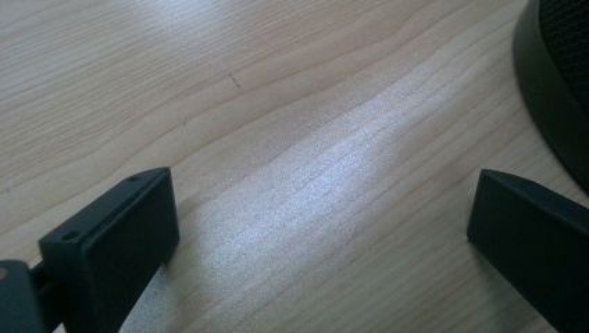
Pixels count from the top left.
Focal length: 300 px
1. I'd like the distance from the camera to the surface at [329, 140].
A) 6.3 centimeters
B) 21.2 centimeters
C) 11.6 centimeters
C
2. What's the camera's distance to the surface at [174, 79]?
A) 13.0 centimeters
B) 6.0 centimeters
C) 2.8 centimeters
A
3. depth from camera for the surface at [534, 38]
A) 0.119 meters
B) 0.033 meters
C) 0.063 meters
A
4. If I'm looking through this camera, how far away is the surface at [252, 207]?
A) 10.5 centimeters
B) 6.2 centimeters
A
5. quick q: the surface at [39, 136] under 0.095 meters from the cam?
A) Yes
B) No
B
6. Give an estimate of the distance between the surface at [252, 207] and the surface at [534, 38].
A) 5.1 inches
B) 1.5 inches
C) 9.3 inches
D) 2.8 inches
A
